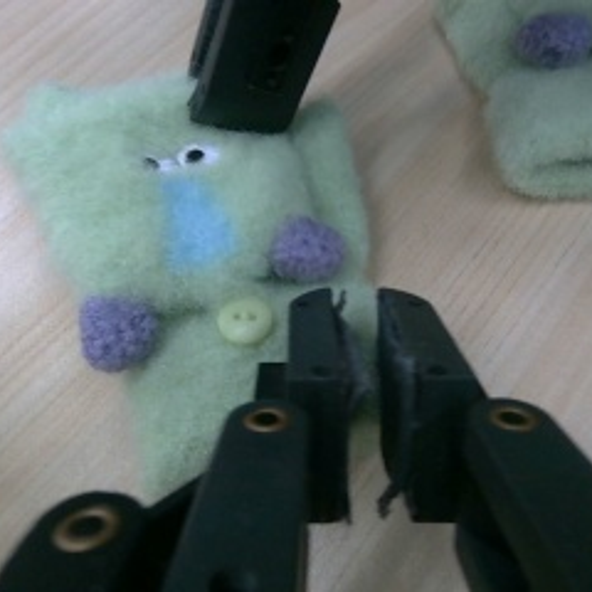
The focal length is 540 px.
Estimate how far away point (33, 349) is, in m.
0.135
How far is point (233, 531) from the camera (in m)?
0.052
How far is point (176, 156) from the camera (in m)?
0.130
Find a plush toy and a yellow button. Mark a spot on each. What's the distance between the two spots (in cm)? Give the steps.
Plush toy: pixel (203, 218), depth ~ 12.1 cm
Yellow button: pixel (245, 314), depth ~ 9.6 cm
Difference across the image ~ 2.5 cm
Depth difference = 12.1 - 9.6 = 2.5 cm
Distance = sqrt(difference across the image**2 + depth difference**2) = sqrt(2.5**2 + 2.5**2) = 3.5 cm
